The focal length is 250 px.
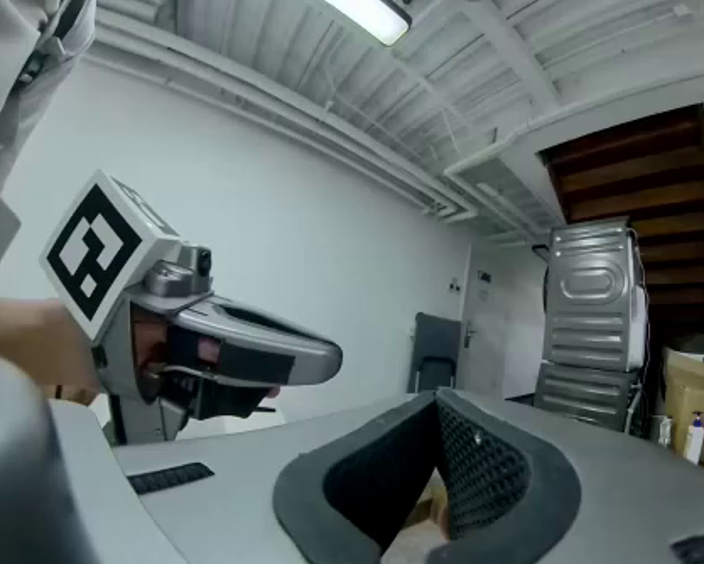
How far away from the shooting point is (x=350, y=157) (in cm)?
216.3

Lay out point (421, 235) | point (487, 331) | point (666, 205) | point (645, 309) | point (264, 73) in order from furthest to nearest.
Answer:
point (487, 331), point (421, 235), point (264, 73), point (666, 205), point (645, 309)

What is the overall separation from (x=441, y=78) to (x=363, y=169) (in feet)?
3.288

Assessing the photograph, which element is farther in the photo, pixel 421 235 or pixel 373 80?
pixel 421 235

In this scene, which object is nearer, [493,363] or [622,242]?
[622,242]

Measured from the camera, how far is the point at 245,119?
1.922 meters

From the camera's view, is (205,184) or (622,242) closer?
(622,242)

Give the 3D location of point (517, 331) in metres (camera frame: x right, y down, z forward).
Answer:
(2.405, 0.789, 3.215)

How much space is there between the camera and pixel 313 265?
2.101 metres

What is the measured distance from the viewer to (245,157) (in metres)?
1.925

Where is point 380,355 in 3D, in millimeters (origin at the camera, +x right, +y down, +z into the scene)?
(241, 666, 2279)

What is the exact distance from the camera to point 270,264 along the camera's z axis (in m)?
1.975

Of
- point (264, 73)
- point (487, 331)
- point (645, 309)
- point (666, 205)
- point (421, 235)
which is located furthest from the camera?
point (487, 331)

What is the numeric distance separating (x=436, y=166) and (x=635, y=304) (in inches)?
79.27

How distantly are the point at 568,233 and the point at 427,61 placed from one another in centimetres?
141.7

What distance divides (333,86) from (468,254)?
228.4 centimetres

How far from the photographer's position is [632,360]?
0.695 meters

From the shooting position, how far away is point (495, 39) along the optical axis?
0.839 metres

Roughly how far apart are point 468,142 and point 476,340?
2.275 m

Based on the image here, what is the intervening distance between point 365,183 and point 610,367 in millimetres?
2326

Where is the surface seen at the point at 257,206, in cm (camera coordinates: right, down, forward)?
(-73.6, -55.7, 195.4)

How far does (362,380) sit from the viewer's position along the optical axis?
2.190 metres

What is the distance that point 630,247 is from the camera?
2.518 ft
